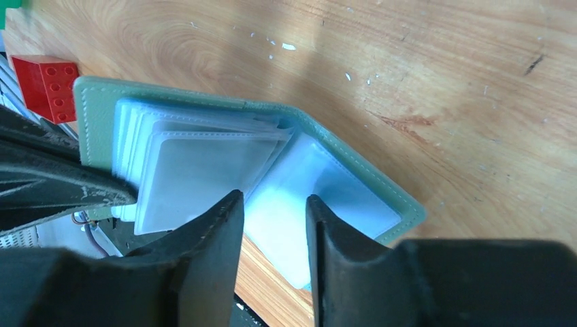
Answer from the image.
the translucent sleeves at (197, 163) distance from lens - 13 centimeters
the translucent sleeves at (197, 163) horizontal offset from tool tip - Left 3 centimeters
